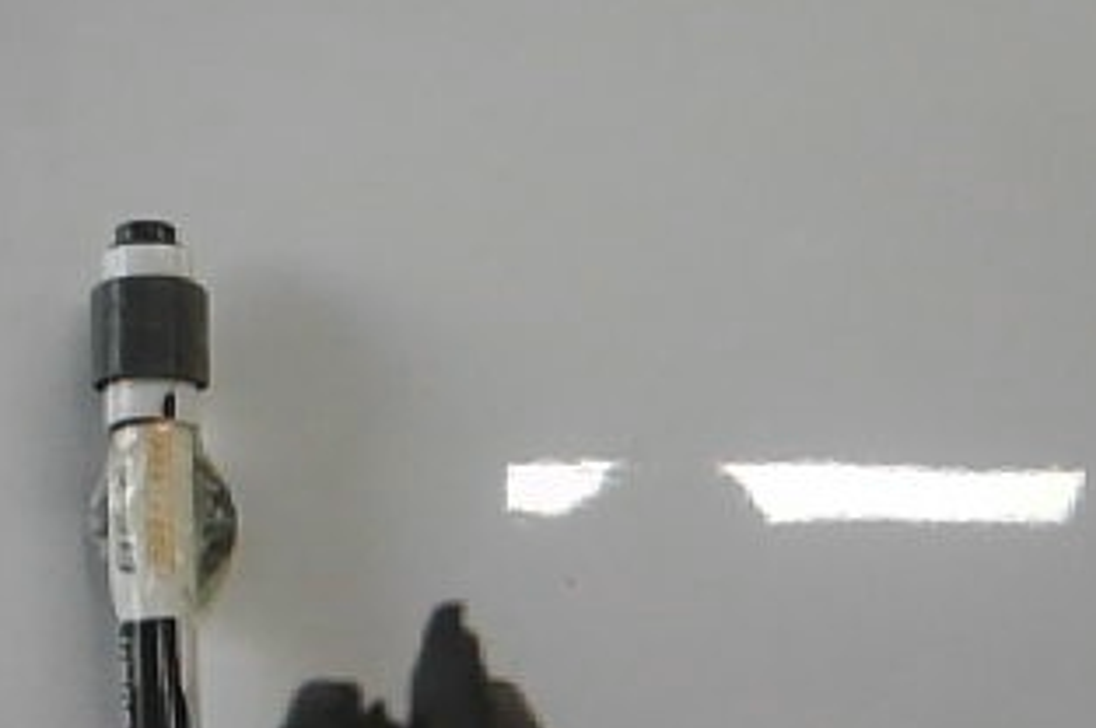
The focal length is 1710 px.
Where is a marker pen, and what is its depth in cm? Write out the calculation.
Position in the image: (152, 547)
Endpoints: (103, 554), (233, 550)
Apparent span = sqrt((233 - 103)^2 + (554 - 550)^2) = 130 px
True span: about 2.8 cm
Distance from the camera = focal length * true span / apparent span = 1710 * 2.8 / 130 = 36.8 cm
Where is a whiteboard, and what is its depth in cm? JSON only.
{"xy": [1041, 75], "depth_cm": 38.9}
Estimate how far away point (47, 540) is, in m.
0.368
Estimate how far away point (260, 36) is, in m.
0.394
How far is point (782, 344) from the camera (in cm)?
37.5
